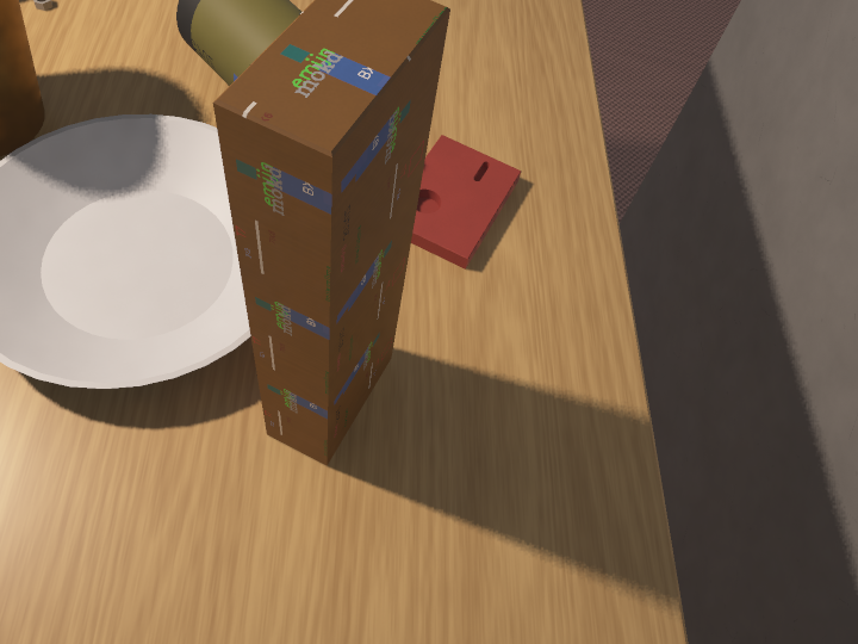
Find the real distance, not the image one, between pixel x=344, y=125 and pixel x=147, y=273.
23.4 centimetres

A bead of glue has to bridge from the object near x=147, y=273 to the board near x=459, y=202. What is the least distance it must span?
4.7 centimetres

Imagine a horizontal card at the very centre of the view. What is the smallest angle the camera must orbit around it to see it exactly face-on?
32°

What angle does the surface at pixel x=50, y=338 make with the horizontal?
31°

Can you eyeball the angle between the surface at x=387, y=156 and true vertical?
0°

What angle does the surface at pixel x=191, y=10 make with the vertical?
31°

